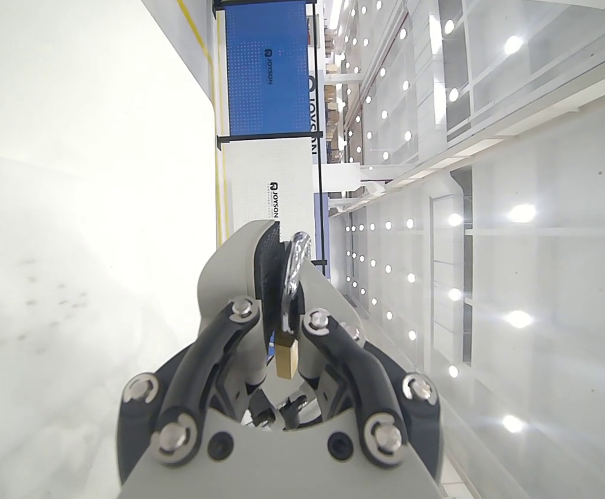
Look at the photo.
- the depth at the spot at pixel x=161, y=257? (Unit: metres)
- 0.411 metres
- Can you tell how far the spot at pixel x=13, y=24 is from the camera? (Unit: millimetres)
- 166 millimetres
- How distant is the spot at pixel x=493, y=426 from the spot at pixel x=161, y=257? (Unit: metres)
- 8.480 metres
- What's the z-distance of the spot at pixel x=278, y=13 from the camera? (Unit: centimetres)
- 290.4 centimetres
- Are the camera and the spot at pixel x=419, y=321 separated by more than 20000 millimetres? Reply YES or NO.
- NO
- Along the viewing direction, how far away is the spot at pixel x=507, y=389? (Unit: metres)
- 5.983 metres
